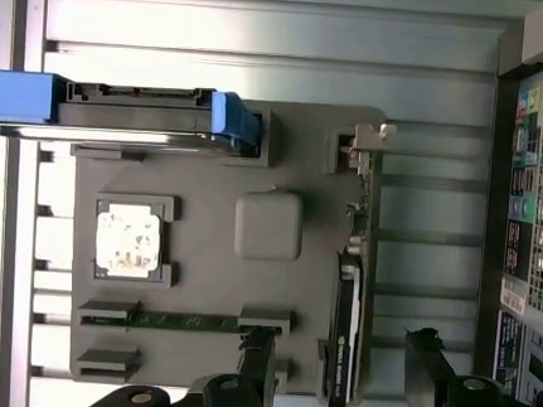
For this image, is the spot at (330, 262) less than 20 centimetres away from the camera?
No.
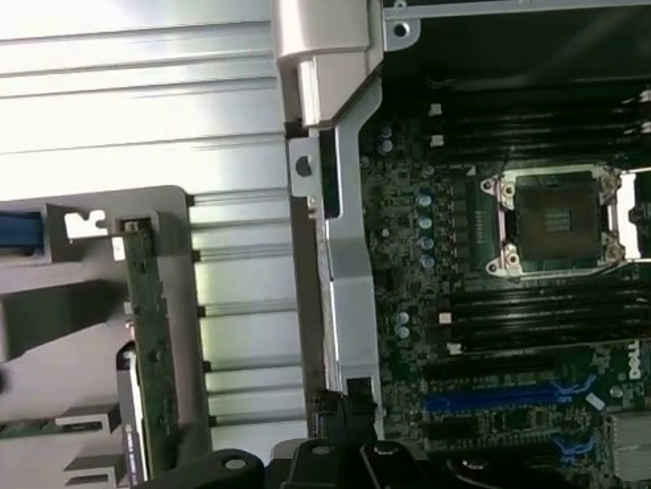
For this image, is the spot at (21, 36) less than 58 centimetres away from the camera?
Yes.
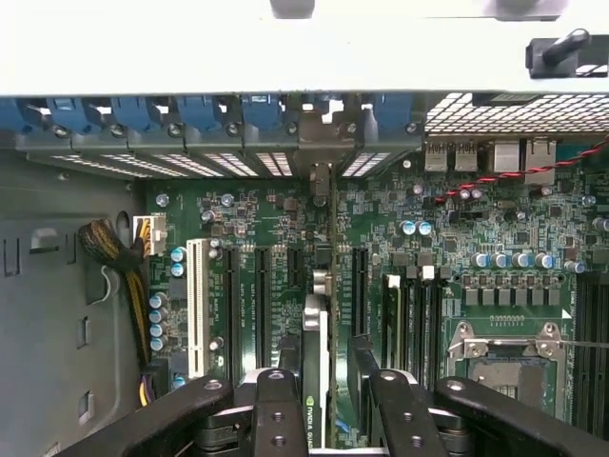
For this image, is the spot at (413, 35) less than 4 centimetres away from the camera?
No.
